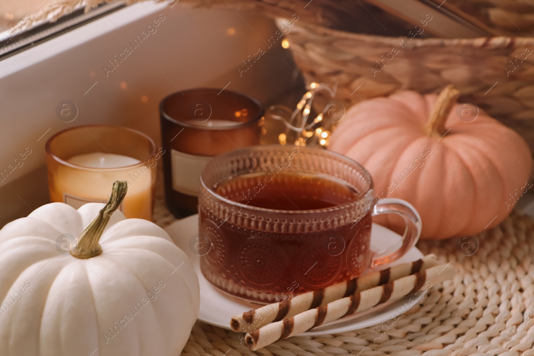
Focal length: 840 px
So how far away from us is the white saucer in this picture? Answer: approx. 49.1 cm
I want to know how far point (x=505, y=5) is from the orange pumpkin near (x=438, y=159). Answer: approx. 13.5 cm
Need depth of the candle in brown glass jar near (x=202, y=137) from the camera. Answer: approx. 57.2 cm
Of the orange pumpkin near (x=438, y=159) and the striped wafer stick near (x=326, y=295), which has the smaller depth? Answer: the striped wafer stick
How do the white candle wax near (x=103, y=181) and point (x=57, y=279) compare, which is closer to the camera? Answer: point (x=57, y=279)
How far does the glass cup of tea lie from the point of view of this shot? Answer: approx. 46.9 cm
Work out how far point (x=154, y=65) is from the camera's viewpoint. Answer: approx. 63.9 cm
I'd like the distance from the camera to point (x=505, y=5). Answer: approx. 62.5 cm
